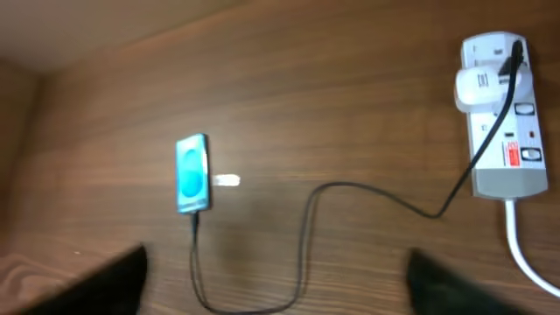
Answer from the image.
- How far apart sideways are the gripper tips and the red sticker seen at (512, 157), and in what direction? Measure in cm. A rough figure will do. Return JSON. Use signs: + is left.
- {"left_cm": -26}
- left/right + up/down from the tool axis to the white adapter seen at (479, 86)
Measure in cm. A rough figure will do. Return JSON. Positive means left and up.
- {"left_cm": -23, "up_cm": 1}
- What's the remaining forward stroke to the white adapter seen at (479, 86)? Measure in cm. A rough figure will do. Return JSON.
- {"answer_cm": 25}
- Does reaching the socket seen at (489, 151) mean moving the hand left or right? Return JSON.
- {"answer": "right"}
- How far forward must the end effector still travel before its fingertips come level with the socket seen at (489, 151)? Measure in cm. A rough figure will do. Return JSON.
- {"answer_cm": 23}
